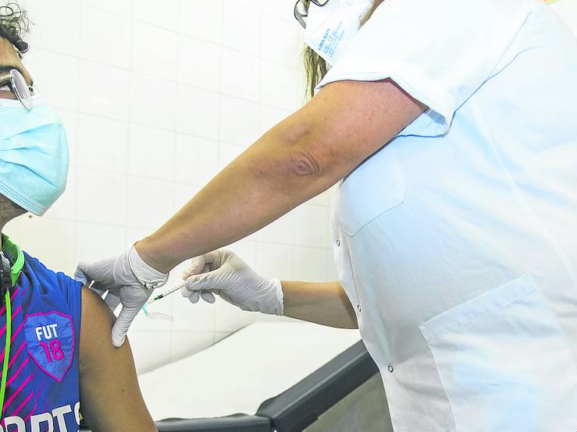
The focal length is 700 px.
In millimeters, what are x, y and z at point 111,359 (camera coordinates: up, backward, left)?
(-265, -1263, 328)

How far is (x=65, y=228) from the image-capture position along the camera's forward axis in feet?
7.75

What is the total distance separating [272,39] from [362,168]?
2.21 m

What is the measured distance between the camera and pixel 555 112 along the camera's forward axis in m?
1.04

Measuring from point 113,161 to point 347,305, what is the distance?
4.33ft

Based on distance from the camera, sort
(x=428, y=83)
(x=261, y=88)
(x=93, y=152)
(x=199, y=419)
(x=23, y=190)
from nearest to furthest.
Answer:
1. (x=428, y=83)
2. (x=23, y=190)
3. (x=199, y=419)
4. (x=93, y=152)
5. (x=261, y=88)

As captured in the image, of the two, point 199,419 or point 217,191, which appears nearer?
point 217,191

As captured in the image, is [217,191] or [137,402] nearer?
[217,191]

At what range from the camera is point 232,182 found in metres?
1.01

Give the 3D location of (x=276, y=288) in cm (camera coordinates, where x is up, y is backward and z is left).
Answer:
(-15, -148, 3)

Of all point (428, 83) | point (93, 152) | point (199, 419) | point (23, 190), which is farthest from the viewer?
point (93, 152)

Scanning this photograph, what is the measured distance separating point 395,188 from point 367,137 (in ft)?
0.31

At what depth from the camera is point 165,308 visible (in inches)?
103

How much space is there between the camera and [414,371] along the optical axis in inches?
41.7

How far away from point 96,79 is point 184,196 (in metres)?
0.57

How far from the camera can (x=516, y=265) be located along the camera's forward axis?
98 centimetres

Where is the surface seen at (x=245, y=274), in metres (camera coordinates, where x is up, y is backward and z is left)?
(-0.12, -1.43, 0.09)

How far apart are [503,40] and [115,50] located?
1831 millimetres

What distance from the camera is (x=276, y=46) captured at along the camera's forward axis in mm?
3173

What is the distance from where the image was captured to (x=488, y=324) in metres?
0.98

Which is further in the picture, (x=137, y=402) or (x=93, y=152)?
(x=93, y=152)

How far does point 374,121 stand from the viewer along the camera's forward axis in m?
0.98

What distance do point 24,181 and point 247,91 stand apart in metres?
1.99
